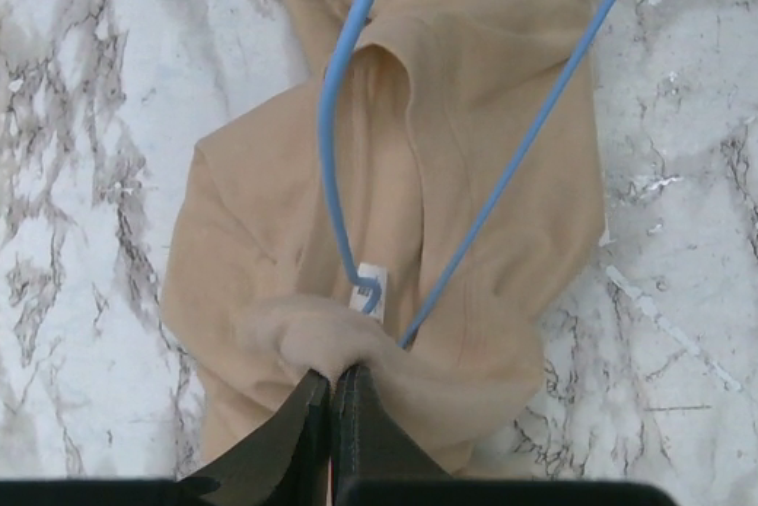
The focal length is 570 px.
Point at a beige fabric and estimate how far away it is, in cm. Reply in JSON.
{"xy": [471, 34], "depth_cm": 25.8}
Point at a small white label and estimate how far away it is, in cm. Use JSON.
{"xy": [368, 271], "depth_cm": 26.3}
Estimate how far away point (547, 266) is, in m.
0.275
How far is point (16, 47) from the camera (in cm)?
39.1
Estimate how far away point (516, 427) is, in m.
0.314
